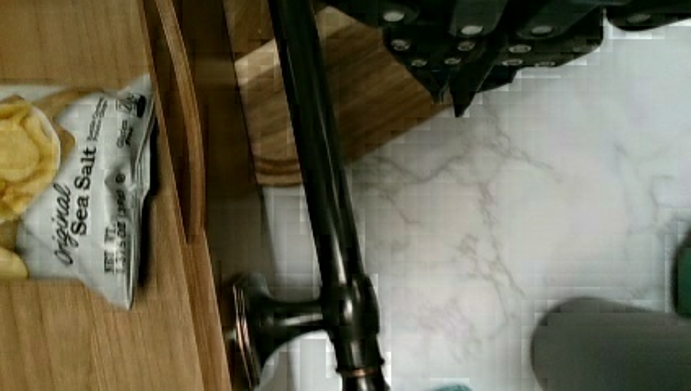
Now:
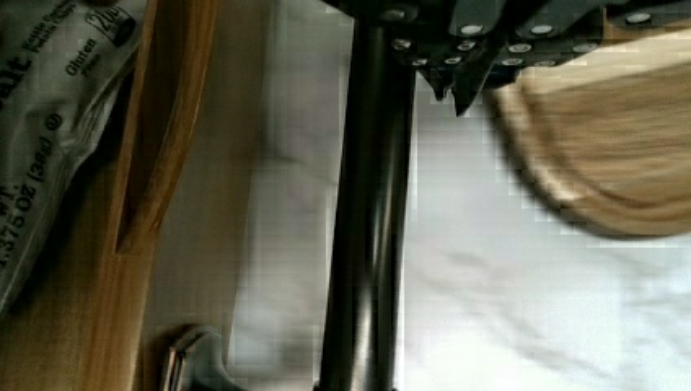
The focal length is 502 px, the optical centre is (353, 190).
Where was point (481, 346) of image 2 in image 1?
hidden
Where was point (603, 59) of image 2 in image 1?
[245, 66]
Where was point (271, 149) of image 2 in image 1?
hidden
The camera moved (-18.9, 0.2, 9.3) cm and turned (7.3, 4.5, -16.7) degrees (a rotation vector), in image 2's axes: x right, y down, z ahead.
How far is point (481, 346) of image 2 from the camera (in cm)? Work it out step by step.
Match in image 1: hidden, so can't triangulate
Estimated depth ≈ 21.9 cm
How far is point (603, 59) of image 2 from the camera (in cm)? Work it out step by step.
Match in image 1: (245, 66)
Lens distortion: small
Without the rotation = (245, 66) rotated by (-7.3, -4.5, 16.7) degrees = (238, 99)
Parallax in x = 238 - 603 = -365 px
Pixels from centre = 238 - 353 = -115 px
Depth = (focal length × move right - pixels from centre × move ahead) / parallax = (502 × (-18.9) - (-115) × 9.3) / (-365) = (-9487.8 - (-1069.5)) / (-365) = -8418.3 / (-365) = 23.1 cm
